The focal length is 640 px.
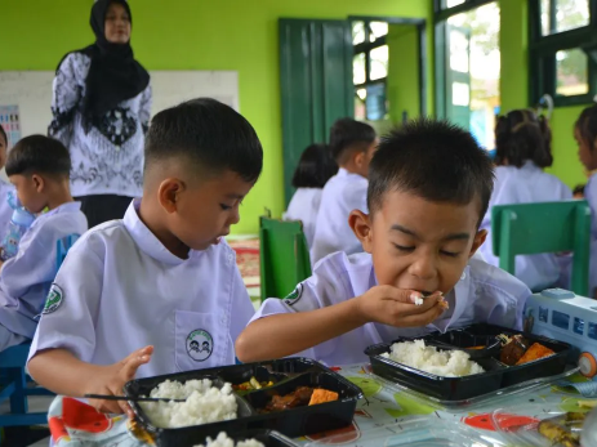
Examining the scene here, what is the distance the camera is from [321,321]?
3.51ft

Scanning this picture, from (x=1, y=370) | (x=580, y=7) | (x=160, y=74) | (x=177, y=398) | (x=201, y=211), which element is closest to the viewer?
(x=177, y=398)

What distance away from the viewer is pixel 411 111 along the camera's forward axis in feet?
27.5

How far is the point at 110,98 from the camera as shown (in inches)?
115

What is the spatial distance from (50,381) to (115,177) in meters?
2.02

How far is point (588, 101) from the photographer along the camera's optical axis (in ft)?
18.1

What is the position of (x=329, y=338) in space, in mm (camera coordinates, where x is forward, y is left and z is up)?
(1094, -53, -198)

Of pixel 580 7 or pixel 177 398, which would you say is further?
pixel 580 7

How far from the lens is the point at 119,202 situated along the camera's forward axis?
10.0 ft

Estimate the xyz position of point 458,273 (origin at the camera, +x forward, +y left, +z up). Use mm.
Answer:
(1093, -277, -87)

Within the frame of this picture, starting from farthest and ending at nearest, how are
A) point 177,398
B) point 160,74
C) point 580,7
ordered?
point 160,74 > point 580,7 > point 177,398

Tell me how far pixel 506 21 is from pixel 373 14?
2.07 meters

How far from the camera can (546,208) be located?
2242mm

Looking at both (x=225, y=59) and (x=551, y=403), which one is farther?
(x=225, y=59)

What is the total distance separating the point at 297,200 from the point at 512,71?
11.4 feet

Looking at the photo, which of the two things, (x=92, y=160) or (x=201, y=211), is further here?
(x=92, y=160)

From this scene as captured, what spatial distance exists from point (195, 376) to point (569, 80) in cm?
585

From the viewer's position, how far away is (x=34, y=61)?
6.96 m

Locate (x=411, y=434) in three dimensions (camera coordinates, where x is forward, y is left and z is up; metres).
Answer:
(0.76, -0.14, -0.25)

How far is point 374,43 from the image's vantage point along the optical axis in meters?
9.24

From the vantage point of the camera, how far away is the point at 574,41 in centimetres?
568

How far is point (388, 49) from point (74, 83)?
670 cm

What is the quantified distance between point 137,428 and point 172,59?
7.07 meters
